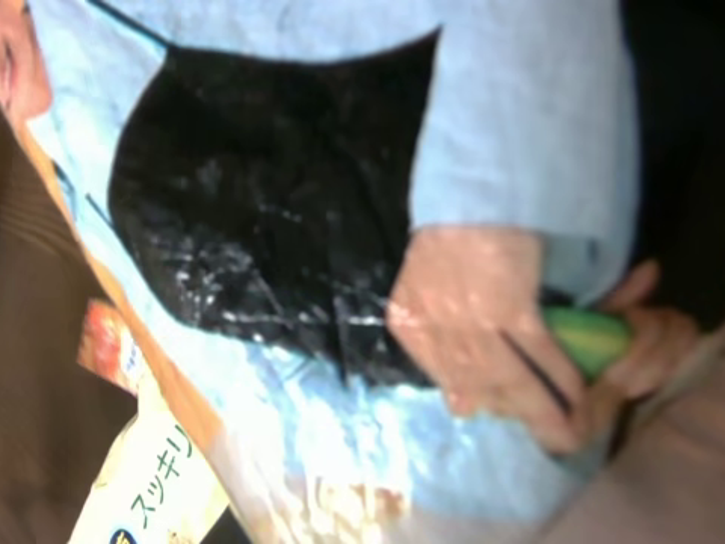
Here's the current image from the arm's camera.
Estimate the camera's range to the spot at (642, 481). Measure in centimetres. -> ~22.4 centimetres
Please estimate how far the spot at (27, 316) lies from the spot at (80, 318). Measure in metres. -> ~0.081 metres
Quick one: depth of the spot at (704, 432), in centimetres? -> ~21.8 centimetres
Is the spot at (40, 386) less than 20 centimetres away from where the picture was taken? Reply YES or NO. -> NO
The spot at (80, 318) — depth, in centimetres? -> ~40.4 centimetres
